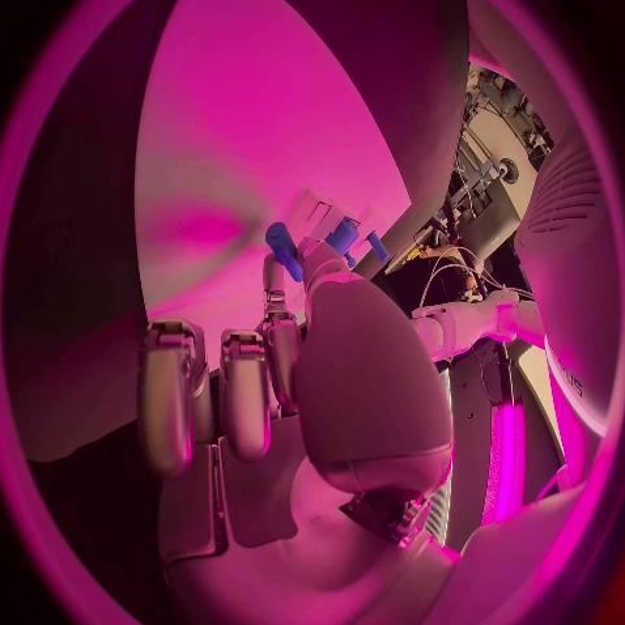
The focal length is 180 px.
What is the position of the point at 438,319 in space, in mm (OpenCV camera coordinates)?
(300, 14, 357)

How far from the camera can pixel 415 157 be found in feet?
0.554

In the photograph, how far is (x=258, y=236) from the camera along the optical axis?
128 millimetres

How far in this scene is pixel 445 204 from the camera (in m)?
0.588

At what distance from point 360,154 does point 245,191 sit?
97 mm

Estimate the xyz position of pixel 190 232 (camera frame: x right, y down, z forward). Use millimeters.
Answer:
(-71, -38, 84)

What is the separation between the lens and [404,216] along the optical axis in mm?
341

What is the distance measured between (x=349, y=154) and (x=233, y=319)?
193mm

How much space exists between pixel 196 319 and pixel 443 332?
0.466 metres

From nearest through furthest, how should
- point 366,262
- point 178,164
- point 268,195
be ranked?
1. point 178,164
2. point 268,195
3. point 366,262

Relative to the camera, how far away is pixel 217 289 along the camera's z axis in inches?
5.66

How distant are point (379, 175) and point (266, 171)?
0.133 meters

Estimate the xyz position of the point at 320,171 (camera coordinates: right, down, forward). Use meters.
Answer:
(0.007, -0.083, 0.114)

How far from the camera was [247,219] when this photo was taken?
0.108 m

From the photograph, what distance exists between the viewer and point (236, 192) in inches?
3.43

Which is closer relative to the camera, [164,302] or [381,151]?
[164,302]

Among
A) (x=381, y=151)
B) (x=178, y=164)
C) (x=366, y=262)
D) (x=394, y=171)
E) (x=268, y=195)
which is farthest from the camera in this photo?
(x=366, y=262)

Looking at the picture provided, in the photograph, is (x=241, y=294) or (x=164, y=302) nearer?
(x=164, y=302)

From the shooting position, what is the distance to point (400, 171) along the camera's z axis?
179 millimetres

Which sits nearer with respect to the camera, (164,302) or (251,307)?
(164,302)

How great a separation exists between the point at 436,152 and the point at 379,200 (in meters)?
0.124

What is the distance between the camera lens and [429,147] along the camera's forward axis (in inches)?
6.52

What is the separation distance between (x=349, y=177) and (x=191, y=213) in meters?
0.127
